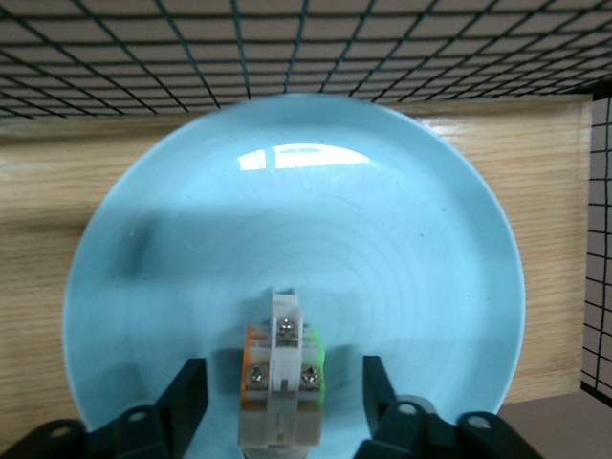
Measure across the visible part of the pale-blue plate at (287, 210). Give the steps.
Real size ~ 18.5 cm
Edges: (69, 276), (523, 276)
Apparent size = 523 - 69 = 454 px
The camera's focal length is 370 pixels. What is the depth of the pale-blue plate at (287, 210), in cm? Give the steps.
Depth = focal length * real size / apparent size = 370 * 18.5 / 454 = 15.1 cm
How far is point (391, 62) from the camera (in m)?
0.115
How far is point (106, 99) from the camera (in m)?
0.128
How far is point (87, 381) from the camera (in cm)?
14.1
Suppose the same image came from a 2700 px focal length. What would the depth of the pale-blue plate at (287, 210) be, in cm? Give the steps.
Depth = focal length * real size / apparent size = 2700 * 18.5 / 454 = 110.0 cm
